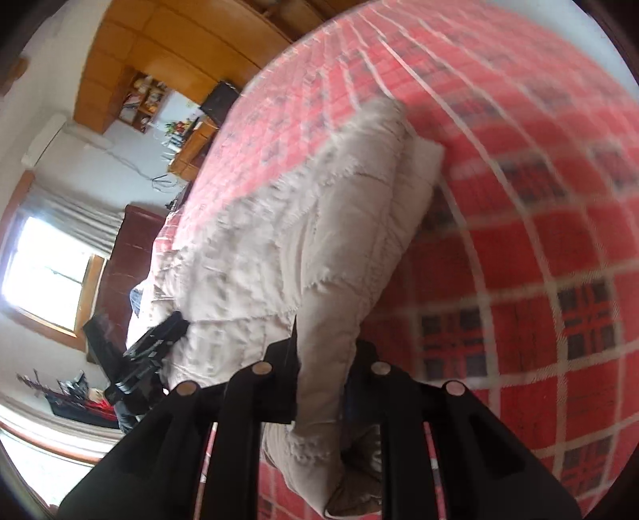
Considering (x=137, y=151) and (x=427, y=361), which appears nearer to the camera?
(x=427, y=361)

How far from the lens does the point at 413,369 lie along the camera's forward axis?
0.120 m

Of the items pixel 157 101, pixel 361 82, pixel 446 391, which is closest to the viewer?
pixel 446 391

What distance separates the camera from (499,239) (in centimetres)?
11.1

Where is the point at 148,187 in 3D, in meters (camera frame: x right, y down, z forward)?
(-2.089, -0.887, 2.356)

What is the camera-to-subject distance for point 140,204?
88.80 inches

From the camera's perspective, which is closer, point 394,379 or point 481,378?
point 394,379

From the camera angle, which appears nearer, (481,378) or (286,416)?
(286,416)

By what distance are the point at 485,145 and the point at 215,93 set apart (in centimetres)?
236.4

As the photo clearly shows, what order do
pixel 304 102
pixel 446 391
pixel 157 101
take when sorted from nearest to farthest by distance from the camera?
pixel 446 391 → pixel 304 102 → pixel 157 101

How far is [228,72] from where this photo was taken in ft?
5.236

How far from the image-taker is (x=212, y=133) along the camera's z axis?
86.55 inches

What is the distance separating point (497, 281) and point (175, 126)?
3615mm

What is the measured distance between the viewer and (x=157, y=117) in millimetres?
2281

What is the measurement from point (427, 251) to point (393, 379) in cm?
9.2

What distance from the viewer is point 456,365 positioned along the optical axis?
0.106 metres

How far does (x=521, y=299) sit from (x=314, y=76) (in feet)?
1.919

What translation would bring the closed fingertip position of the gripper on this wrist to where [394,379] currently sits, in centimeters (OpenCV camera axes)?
(2.4, 0.3, -5.8)

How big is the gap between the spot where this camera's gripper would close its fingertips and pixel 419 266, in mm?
70

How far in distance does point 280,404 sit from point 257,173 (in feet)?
1.393

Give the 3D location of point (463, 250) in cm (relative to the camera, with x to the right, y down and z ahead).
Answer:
(8.4, -0.6, 12.5)

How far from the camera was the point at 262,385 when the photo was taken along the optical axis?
7.3 centimetres

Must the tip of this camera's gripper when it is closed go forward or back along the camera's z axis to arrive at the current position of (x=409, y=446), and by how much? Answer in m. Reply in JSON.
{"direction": "back", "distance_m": 0.084}

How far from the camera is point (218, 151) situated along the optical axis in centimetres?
71.8

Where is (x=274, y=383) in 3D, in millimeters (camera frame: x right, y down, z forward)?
(-16, 42, 76)

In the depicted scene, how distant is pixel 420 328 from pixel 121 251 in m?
2.801

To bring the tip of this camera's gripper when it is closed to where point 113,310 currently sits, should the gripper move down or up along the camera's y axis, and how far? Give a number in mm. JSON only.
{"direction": "down", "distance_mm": 461}
